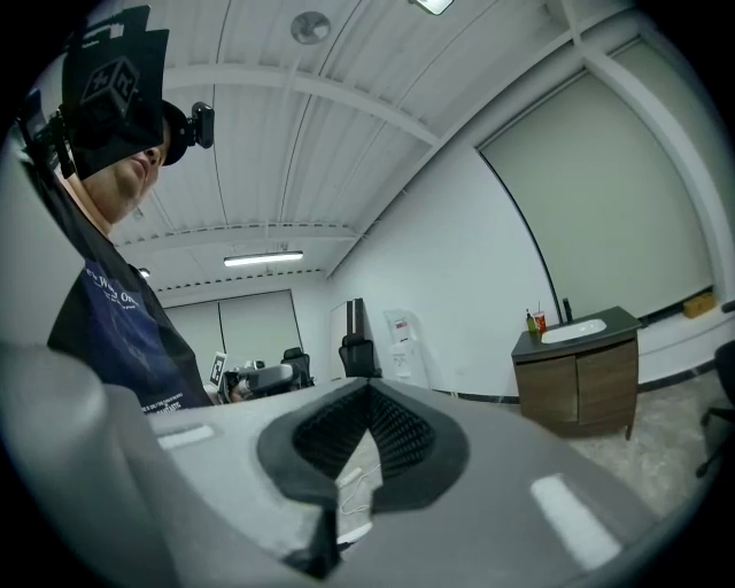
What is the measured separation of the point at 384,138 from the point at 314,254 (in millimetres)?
2413

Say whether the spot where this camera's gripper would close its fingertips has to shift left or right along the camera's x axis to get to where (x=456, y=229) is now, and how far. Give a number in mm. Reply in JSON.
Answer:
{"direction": "right", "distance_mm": 870}

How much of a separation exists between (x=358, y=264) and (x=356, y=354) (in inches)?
60.03

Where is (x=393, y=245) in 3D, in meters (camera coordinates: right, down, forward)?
(0.355, -0.621, 2.240)

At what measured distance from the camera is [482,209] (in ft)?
4.094

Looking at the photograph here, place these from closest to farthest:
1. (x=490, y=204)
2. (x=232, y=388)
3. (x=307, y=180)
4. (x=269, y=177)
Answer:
(x=232, y=388) → (x=490, y=204) → (x=269, y=177) → (x=307, y=180)

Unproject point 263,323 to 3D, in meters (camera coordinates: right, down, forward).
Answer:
(-2.196, 0.679, 3.303)

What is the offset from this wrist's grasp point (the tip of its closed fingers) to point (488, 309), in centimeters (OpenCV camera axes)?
(109.2, 10.8, 123.2)

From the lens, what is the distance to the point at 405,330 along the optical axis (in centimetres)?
207.3

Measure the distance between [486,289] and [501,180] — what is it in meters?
1.021

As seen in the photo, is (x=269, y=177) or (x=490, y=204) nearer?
(x=490, y=204)

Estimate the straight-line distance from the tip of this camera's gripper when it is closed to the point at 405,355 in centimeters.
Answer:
197.7

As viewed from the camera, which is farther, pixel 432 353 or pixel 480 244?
pixel 432 353

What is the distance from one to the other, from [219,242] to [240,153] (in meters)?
1.153

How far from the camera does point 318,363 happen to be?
141.19 inches

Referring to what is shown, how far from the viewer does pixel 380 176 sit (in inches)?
70.77

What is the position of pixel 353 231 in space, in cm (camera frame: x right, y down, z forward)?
(-22.5, -98.7, 272.3)

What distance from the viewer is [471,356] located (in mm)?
1507

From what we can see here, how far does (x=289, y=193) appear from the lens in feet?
5.443

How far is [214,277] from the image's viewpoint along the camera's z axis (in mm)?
2719

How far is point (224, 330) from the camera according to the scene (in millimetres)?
2868

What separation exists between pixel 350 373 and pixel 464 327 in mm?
1463

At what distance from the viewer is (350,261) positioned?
3216 mm

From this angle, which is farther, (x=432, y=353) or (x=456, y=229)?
(x=432, y=353)

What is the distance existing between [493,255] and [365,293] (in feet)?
6.713

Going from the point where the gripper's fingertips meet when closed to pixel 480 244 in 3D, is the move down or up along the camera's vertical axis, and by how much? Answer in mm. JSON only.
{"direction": "up", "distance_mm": 472}

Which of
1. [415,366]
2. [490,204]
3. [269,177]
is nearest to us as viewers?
[490,204]
